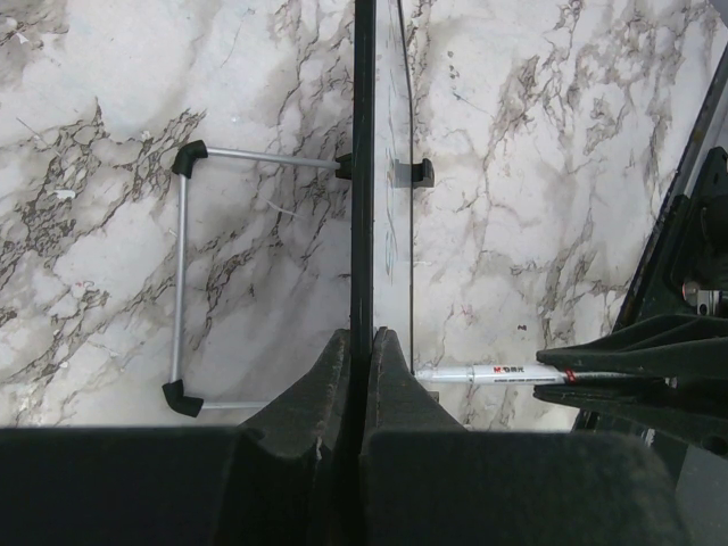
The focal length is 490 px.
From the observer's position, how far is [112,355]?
0.272 meters

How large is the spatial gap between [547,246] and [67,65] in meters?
0.364

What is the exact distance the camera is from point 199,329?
29.2 cm

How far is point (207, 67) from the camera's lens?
0.311 meters

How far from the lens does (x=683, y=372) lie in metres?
0.201

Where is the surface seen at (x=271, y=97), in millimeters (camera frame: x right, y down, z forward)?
(-60, -115, 327)

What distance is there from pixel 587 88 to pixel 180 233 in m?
0.399

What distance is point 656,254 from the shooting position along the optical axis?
475 mm

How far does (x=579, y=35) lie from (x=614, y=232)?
0.196m

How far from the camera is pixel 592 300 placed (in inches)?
17.15

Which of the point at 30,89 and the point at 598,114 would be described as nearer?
the point at 30,89

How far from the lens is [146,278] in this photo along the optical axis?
0.283 meters

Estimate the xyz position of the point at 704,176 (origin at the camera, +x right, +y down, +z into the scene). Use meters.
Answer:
(0.375, -0.106, 0.519)

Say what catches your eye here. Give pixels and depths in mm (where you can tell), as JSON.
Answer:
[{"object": "whiteboard", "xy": [363, 171], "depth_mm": 132}, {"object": "marker", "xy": [482, 371]}]

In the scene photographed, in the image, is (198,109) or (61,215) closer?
(61,215)

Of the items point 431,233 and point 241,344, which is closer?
point 241,344

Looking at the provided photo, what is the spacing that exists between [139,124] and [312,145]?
4.14 inches

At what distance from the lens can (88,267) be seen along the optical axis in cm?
27.2
